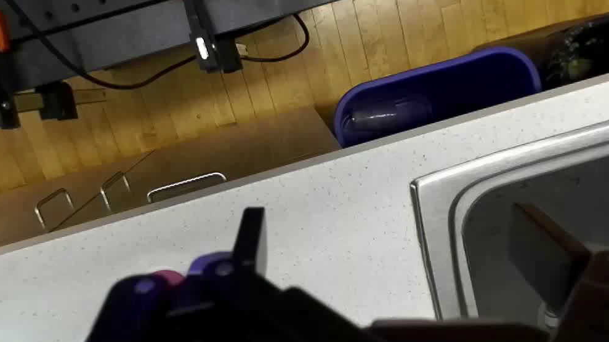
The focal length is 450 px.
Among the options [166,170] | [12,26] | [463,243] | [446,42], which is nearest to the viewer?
[12,26]

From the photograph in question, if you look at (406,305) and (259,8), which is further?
(406,305)

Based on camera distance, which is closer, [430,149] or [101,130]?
[430,149]

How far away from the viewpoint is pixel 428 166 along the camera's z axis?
47.0 centimetres

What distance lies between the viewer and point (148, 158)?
1.230m

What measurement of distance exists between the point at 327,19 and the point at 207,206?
36.41 inches

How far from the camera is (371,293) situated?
50.3cm

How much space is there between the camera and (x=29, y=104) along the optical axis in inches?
18.14

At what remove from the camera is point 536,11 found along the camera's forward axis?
127.7cm

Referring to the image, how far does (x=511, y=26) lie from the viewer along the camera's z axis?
1284mm

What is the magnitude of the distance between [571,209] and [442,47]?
35.23 inches

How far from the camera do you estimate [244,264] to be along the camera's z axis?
0.380ft

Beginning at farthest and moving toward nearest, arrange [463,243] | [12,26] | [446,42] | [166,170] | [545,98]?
1. [446,42]
2. [166,170]
3. [463,243]
4. [545,98]
5. [12,26]

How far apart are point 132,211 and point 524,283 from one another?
1.458 ft

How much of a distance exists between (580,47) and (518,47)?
16.6cm

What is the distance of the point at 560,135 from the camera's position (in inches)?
18.49

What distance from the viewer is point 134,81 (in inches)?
49.77

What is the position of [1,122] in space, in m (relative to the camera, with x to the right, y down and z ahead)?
(-0.295, -0.047, 0.436)

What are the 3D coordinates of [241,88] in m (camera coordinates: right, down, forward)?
(-0.181, -0.234, 1.280)

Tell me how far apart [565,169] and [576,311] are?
45.5cm

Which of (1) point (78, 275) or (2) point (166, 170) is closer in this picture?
(1) point (78, 275)

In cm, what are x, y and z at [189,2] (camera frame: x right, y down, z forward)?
(-10.5, -15.4, 41.1)
